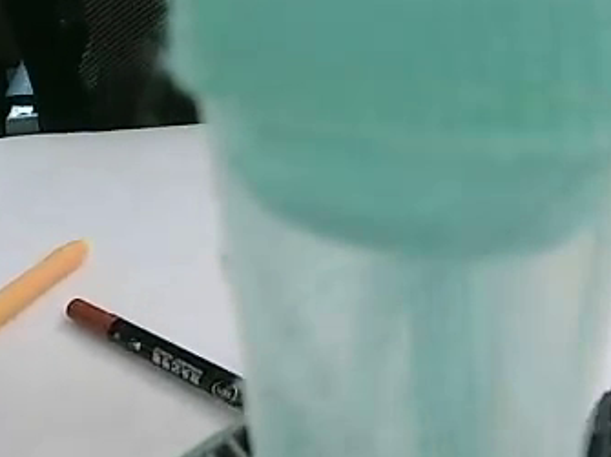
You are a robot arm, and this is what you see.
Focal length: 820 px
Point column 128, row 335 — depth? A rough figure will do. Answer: About 32 cm.
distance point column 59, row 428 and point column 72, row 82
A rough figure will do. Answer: Somewhere around 44 cm.
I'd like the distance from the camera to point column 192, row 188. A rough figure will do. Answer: About 41 cm.
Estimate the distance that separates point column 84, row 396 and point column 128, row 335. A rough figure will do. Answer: It comes to 3 cm.
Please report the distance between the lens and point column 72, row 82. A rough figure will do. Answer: Somewhere near 68 cm.
